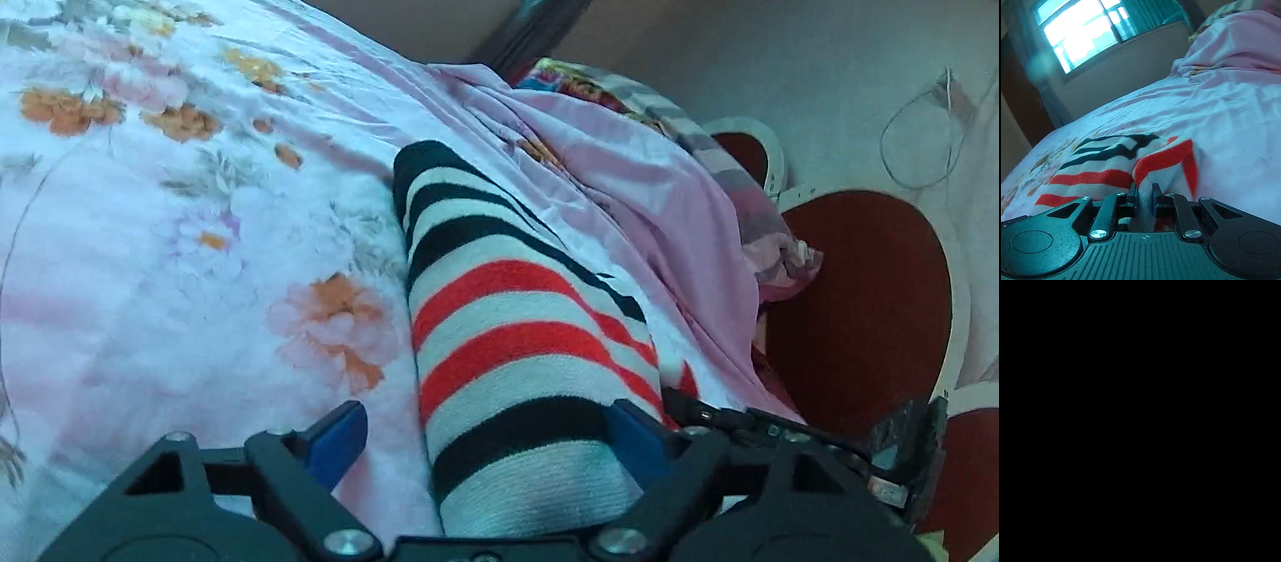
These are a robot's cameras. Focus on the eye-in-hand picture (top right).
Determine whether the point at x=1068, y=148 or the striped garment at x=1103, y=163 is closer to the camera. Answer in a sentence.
Between the striped garment at x=1103, y=163 and the point at x=1068, y=148, the nearer to the camera turns out to be the striped garment at x=1103, y=163.
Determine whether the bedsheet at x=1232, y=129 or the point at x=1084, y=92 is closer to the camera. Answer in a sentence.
Between the point at x=1084, y=92 and the bedsheet at x=1232, y=129, the nearer to the camera turns out to be the bedsheet at x=1232, y=129.
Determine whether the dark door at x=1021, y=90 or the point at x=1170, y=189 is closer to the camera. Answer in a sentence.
Between the point at x=1170, y=189 and the dark door at x=1021, y=90, the nearer to the camera turns out to be the point at x=1170, y=189.
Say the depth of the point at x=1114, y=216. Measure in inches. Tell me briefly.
The depth of the point at x=1114, y=216 is 3 inches.
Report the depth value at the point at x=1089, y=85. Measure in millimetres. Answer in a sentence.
The point at x=1089, y=85 lies at roughly 1678 millimetres from the camera.
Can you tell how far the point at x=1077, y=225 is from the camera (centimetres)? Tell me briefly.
The depth of the point at x=1077, y=225 is 6 centimetres.
